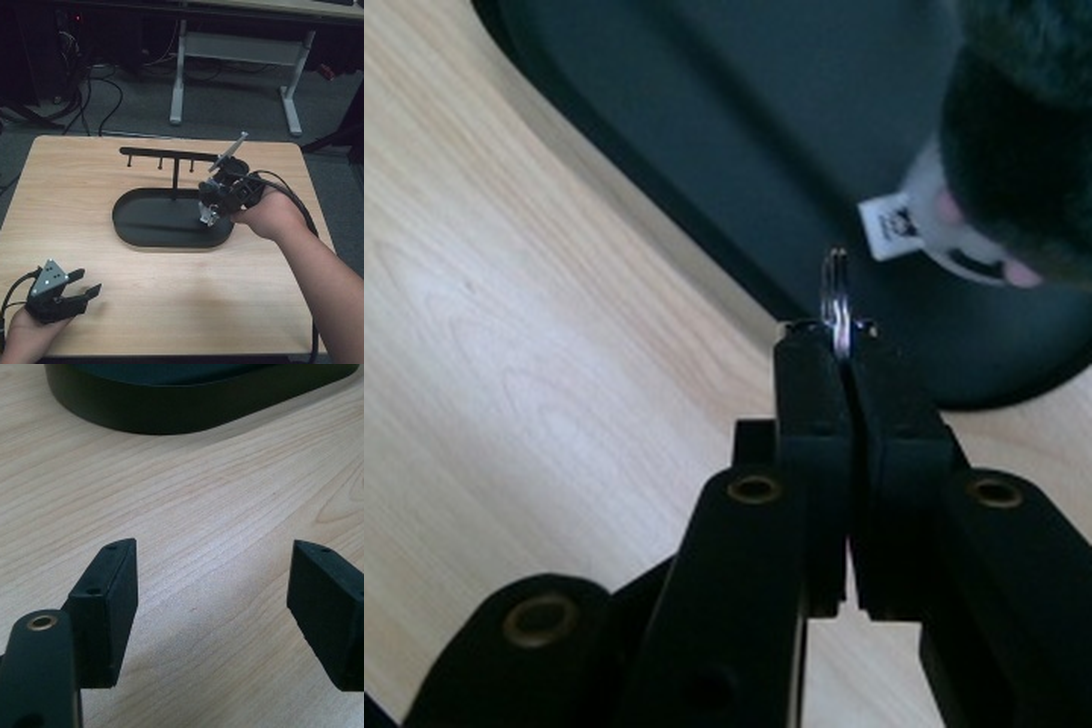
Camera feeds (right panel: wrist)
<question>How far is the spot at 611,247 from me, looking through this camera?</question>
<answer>10.6 inches</answer>
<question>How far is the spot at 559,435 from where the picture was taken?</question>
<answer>10.7 inches</answer>
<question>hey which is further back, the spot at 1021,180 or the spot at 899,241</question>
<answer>the spot at 899,241</answer>
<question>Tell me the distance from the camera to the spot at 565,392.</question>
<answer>10.7 inches</answer>
